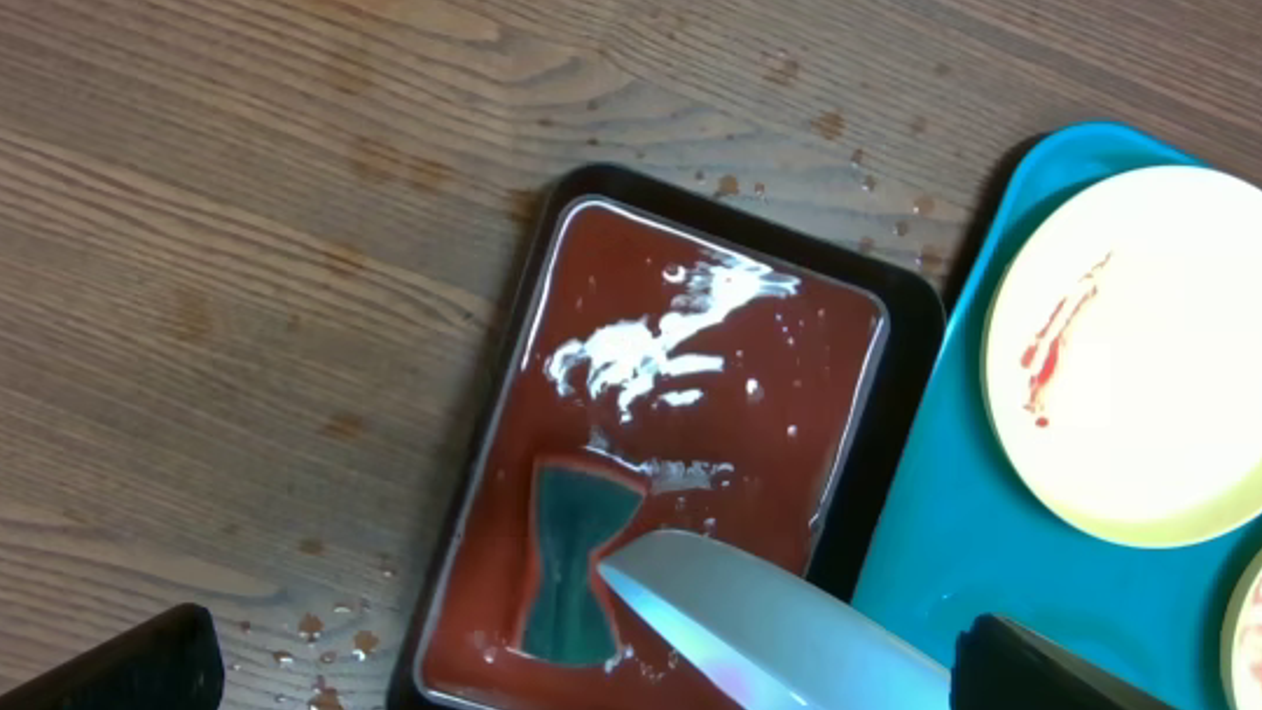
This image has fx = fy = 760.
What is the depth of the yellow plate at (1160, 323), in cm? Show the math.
Actual size ≈ 19.2 cm
Edges: (1158, 169), (1158, 545)
Apparent size = 545 − 169 = 376 px
Distance from the camera = focal length × actual size / apparent size = 760 × 19.2 / 376 = 38.8 cm
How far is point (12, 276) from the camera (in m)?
0.339
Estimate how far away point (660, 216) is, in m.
0.358
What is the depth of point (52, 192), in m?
0.338
